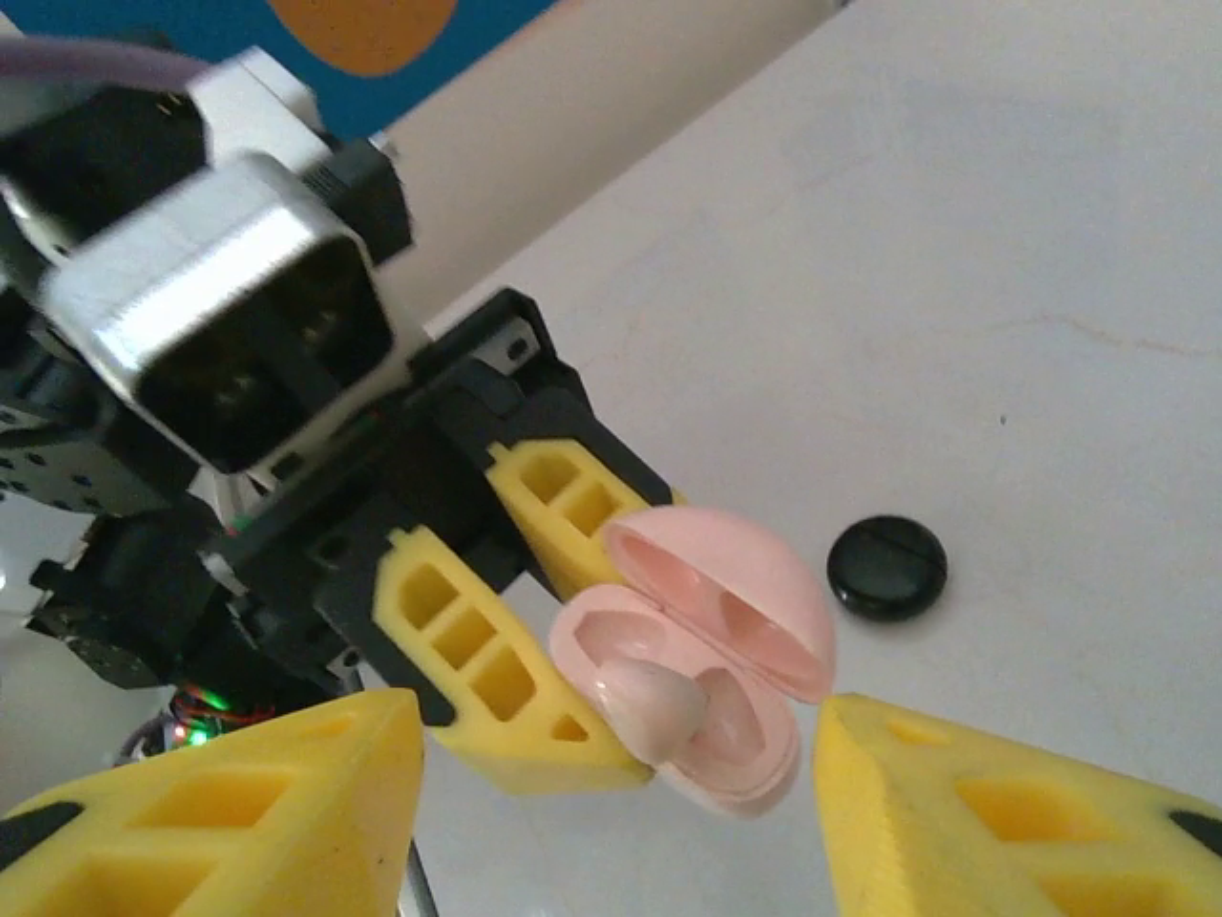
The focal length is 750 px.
If the black round disc at column 888, row 562 were pushed toward the right edge of the photo, would it get horizontally farther from the pale pink earbud at column 655, row 705?
Yes

If the photo were cut vertically halfway between the black round disc at column 888, row 562 and the pale pink earbud at column 655, row 705, would the black round disc at column 888, row 562 be on the left or right piece?
Right

If an editor dragged the two together until they overlapped, respecting occlusion by depth, which of the pale pink earbud at column 655, row 705 or the black round disc at column 888, row 562 would get covered?
The black round disc

If a gripper carried one of them right in front of its camera, which would leave less of the scene visible, the black round disc at column 888, row 562 or the pale pink earbud at column 655, row 705?
The black round disc

